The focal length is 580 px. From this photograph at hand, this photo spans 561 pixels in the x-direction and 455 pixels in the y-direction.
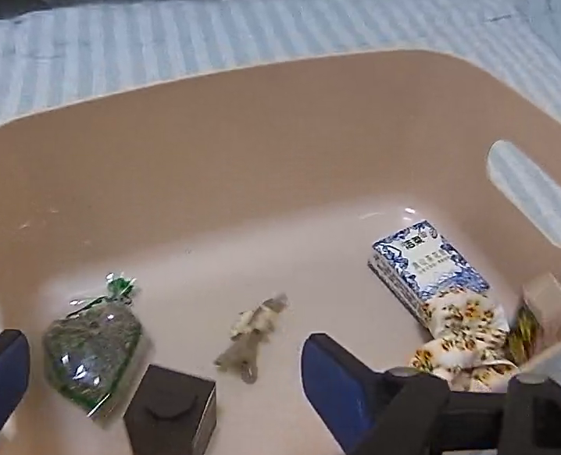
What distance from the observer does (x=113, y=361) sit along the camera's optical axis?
26.9cm

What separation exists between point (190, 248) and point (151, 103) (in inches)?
3.85

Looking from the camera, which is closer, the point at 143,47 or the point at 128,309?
the point at 128,309

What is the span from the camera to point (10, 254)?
10.64 inches

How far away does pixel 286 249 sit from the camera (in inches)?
14.23

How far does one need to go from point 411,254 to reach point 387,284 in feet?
0.074

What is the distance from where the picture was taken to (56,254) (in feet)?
1.003

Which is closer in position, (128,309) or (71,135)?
(71,135)

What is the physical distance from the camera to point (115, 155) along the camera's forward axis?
29.0cm

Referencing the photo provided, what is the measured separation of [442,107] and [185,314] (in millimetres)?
199

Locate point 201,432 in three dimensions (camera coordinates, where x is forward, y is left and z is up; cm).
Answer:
(23.9, 3.2, -8.9)

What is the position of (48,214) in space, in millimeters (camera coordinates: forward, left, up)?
(289, 121, 7)

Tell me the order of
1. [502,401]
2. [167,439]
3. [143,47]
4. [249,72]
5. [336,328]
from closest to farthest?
[502,401] → [167,439] → [249,72] → [336,328] → [143,47]

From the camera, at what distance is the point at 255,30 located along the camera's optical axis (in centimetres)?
56.4

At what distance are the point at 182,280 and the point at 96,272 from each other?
0.050 meters

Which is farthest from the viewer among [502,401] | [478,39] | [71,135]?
[478,39]

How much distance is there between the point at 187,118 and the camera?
29.8 centimetres

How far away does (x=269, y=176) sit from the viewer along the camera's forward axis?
344 mm

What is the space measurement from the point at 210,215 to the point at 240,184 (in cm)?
2.5

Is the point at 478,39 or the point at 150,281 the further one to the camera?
the point at 478,39

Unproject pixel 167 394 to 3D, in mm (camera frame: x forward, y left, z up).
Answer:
(237, 46, -71)

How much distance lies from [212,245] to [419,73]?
0.538ft

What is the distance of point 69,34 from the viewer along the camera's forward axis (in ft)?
1.707
